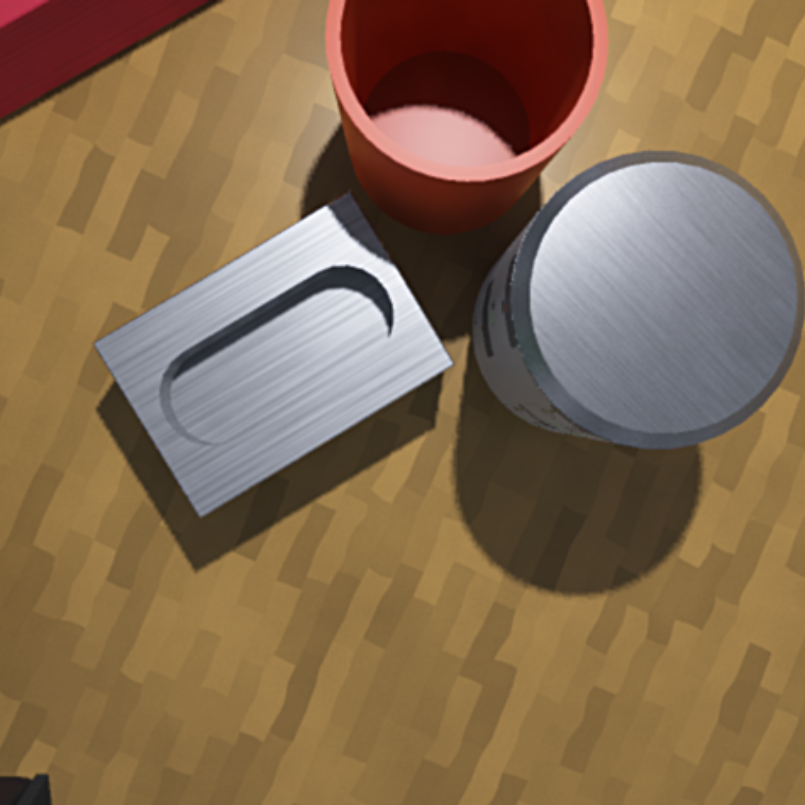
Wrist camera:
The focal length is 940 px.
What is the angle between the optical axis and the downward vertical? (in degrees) 1
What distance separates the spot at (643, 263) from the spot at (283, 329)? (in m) 0.12
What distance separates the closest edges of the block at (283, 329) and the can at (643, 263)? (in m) 0.01
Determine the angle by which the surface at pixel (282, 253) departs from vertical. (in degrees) 90
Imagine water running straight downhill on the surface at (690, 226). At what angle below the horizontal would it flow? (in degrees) 0
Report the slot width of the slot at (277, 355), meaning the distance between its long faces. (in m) 0.03
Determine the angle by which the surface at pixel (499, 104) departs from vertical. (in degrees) 90
